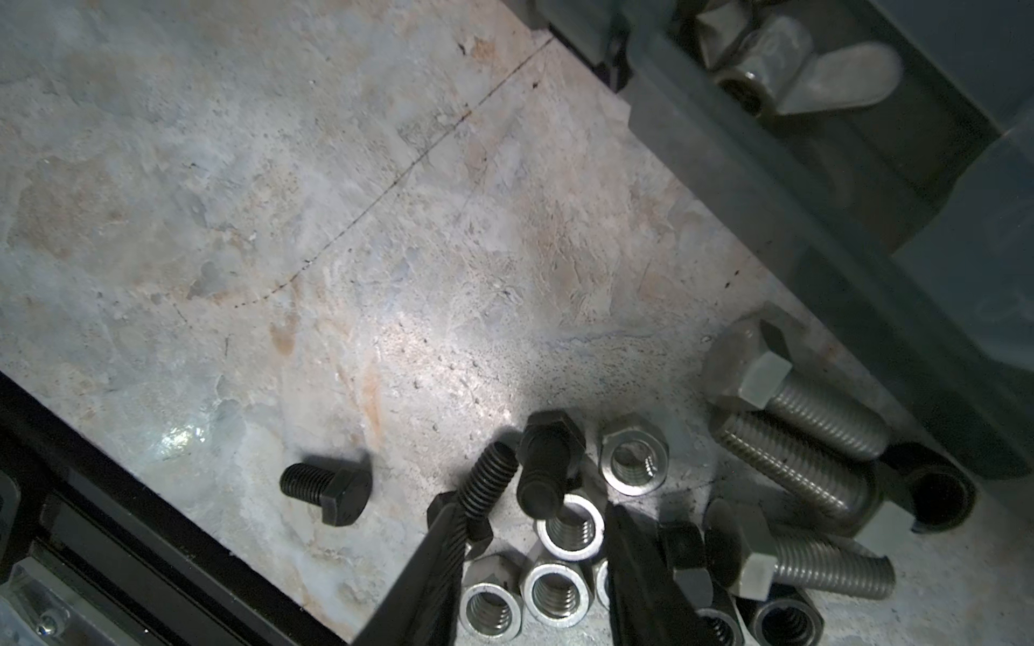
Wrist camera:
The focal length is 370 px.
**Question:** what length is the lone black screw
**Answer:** Approx. 33 millimetres.

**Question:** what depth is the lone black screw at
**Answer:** Approx. 130 millimetres.

